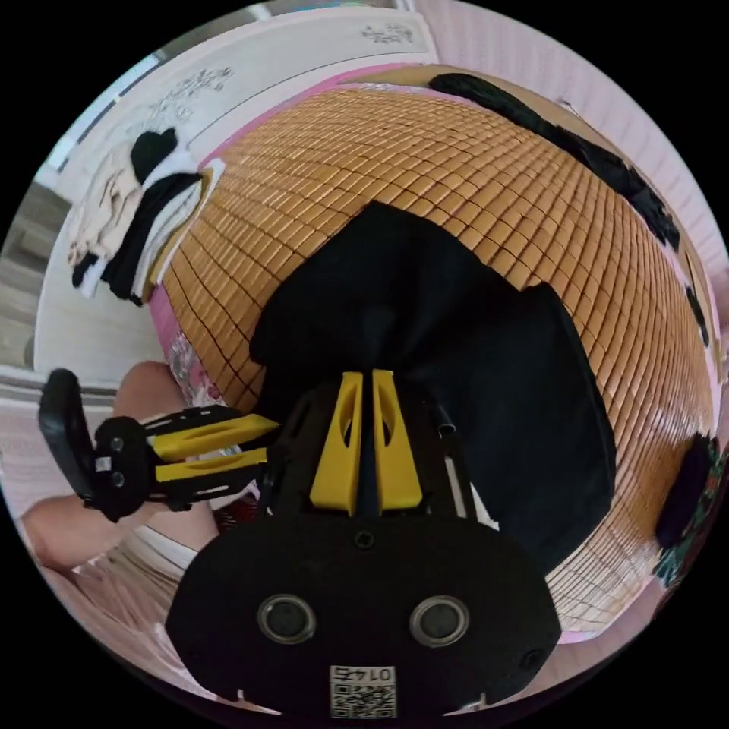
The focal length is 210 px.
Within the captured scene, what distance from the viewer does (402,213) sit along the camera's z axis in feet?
0.627

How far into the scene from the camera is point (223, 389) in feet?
0.733
